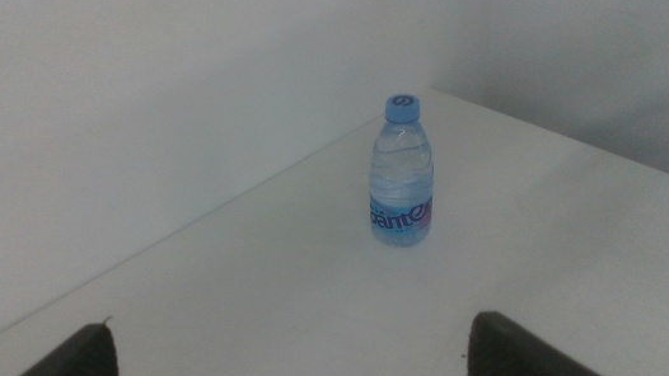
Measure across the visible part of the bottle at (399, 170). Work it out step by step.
Real size ≈ 6.0 cm
Endpoints: (370, 170), (433, 170)
Apparent size = 433 - 370 = 63 px
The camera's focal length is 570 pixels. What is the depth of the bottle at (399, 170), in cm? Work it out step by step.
Distance = focal length * real size / apparent size = 570 * 6.0 / 63 = 54.3 cm
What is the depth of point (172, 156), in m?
0.64
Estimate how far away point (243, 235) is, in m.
0.67
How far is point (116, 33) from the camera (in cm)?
53.2
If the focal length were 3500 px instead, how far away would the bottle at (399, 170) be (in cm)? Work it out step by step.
Distance = focal length * real size / apparent size = 3500 * 6.0 / 63 = 333.3 cm
